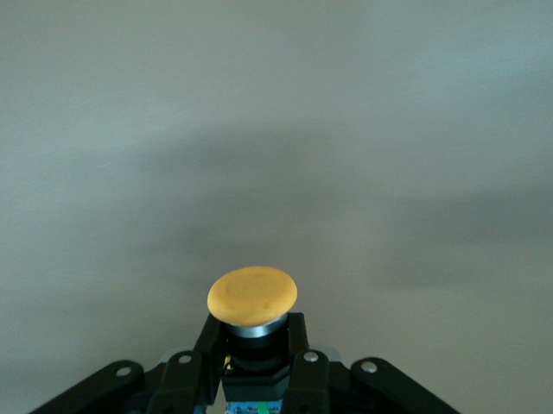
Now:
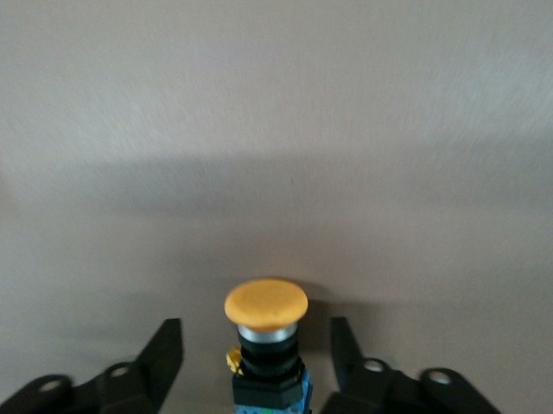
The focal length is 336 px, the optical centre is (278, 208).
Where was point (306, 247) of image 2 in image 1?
[130, 293]
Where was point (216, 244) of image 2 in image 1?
[91, 295]
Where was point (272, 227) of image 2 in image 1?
[113, 285]
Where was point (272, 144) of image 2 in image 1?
[104, 249]
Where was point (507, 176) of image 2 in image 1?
[200, 258]
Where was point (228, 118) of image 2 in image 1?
[83, 239]
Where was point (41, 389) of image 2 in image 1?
on the gripper
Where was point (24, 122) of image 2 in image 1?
out of view
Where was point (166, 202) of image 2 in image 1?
[64, 278]
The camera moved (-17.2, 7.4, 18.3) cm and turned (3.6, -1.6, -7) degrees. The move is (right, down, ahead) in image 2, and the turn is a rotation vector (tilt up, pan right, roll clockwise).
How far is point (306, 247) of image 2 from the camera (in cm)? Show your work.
In image 1: (130, 293)
Lens distortion: small
Without the rotation = (130, 293) rotated by (-3.6, 1.6, 7) degrees = (128, 296)
Shift in x = 128 - 306 = -178 px
Pixels from centre = 128 - 278 = -150 px
Depth = (focal length * move right - pixels from centre * move ahead) / shift = (336 * (-17.2) - (-150) * 18.3) / (-178) = (-5779.2 - (-2745)) / (-178) = -3034.2 / (-178) = 17.0 cm
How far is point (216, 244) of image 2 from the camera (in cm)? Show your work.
In image 1: (91, 295)
Lens distortion: small
Without the rotation = (91, 295) rotated by (-3.6, 1.6, 7) degrees = (90, 293)
Shift in x = 90 - 216 = -126 px
Pixels from centre = 90 - 278 = -188 px
Depth = (focal length * move right - pixels from centre * move ahead) / shift = (336 * (-17.2) - (-188) * 18.3) / (-126) = (-5779.2 - (-3440.4)) / (-126) = -2338.8 / (-126) = 18.6 cm
